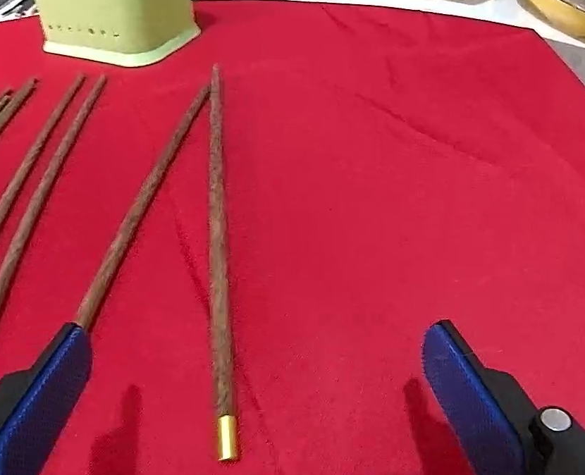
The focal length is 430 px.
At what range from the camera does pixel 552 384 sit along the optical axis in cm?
15.0

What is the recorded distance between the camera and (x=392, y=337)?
0.544 feet

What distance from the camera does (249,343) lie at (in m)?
0.162

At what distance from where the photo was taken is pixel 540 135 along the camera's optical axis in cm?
25.7

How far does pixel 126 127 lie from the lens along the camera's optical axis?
0.246 m

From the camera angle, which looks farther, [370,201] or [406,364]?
[370,201]

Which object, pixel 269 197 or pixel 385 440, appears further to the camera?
pixel 269 197

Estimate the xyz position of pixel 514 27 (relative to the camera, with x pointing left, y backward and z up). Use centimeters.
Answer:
(-24.6, -38.6, 22.1)

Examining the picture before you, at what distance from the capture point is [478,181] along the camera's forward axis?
0.225m

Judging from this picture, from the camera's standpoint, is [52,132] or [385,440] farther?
[52,132]

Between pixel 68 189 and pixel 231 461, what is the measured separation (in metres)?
0.163

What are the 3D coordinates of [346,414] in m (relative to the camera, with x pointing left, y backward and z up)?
(-0.020, -0.145, -0.063)

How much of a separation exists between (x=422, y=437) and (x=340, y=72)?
9.56 inches

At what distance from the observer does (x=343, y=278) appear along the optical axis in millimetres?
183

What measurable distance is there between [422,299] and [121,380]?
0.124 m

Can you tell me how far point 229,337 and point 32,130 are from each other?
0.201 metres

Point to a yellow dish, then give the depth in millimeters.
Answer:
[576, 9], 379 millimeters

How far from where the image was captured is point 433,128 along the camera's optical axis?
254 mm
